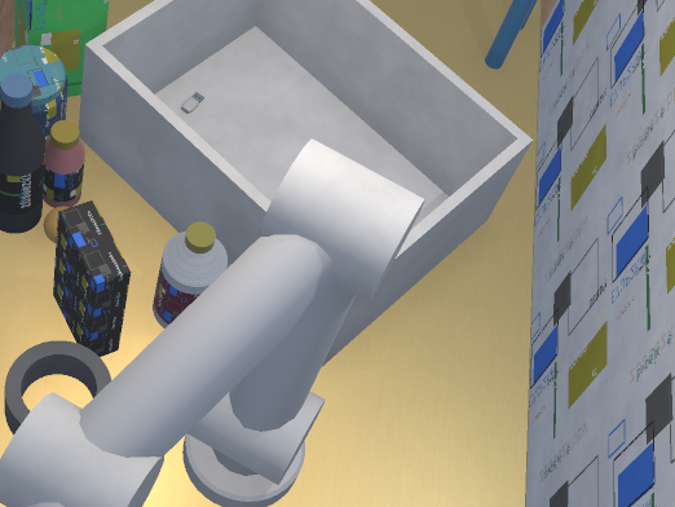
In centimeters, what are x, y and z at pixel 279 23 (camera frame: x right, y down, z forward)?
(-7.2, -28.6, 168.0)

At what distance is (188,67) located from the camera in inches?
64.98

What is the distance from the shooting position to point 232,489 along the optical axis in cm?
136.0

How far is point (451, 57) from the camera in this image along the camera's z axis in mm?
1764

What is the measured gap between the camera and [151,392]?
104.2cm

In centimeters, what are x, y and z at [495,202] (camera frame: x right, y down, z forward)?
(18.7, -6.0, 159.8)

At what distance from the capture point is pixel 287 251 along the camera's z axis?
3.465ft

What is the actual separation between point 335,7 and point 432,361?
0.429 meters

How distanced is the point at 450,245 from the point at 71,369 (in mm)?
458

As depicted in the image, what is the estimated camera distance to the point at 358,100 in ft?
5.439

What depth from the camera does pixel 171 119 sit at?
141.1 cm

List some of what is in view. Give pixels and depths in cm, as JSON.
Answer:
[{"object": "box", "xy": [61, 7], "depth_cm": 146.0}, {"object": "bottle", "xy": [16, 161], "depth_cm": 137.8}]

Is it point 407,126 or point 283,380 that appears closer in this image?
point 283,380

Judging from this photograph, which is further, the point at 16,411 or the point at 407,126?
the point at 407,126

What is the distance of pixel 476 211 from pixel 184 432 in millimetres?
585

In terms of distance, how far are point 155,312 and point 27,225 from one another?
0.573 feet

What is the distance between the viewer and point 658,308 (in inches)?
54.72
